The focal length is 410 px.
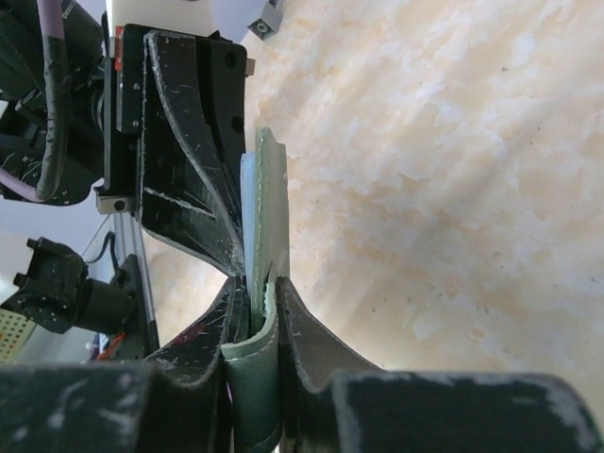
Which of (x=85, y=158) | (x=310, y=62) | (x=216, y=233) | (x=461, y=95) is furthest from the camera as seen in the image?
(x=310, y=62)

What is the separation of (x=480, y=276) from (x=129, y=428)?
0.230 m

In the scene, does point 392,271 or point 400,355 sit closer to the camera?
point 400,355

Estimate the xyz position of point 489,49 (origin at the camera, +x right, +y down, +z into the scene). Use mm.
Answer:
(129, -123, 291)

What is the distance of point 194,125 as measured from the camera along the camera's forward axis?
18.8cm

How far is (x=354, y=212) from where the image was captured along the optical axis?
32.0 centimetres

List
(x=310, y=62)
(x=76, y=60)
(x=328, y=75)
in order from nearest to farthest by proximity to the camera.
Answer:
(x=76, y=60) → (x=328, y=75) → (x=310, y=62)

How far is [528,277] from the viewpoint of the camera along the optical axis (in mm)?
216

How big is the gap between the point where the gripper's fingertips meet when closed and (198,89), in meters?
0.104

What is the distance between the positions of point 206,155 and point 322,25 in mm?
353

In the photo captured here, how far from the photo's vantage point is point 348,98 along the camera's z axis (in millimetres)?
382

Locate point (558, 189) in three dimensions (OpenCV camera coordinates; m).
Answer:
(0.135, -0.020, 0.224)

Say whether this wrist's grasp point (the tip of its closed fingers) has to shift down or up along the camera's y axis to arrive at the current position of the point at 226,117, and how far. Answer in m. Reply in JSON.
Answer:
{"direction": "up", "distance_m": 0.076}

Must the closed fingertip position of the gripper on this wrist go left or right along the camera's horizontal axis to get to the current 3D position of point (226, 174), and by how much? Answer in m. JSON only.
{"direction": "left", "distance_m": 0.021}

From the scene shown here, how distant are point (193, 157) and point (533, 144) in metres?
0.192

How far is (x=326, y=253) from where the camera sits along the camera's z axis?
0.325 meters

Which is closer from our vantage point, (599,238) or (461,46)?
(599,238)

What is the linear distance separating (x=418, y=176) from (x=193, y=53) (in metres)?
0.173

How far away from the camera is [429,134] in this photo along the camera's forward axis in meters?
0.299

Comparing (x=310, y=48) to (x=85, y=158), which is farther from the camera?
(x=310, y=48)

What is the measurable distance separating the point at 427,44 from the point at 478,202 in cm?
15.7

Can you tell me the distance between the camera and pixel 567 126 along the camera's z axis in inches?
9.17

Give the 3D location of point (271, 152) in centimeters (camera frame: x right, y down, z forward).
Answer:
(-1.0, -2.5, 13.7)

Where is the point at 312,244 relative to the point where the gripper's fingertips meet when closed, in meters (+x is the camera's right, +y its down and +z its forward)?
(0.023, -0.006, 0.191)

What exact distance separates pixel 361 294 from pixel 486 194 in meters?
0.101

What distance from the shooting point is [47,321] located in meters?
0.438

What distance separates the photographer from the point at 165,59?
0.182 metres
